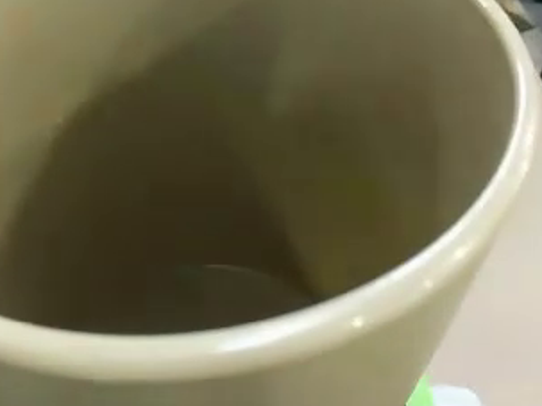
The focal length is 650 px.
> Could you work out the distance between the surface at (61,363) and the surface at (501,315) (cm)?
Approximately 49.7 cm.
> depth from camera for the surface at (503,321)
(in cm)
Approximately 49.4 cm.
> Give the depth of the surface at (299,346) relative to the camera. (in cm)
Approximately 5.3 cm.
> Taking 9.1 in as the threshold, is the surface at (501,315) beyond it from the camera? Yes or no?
Yes.
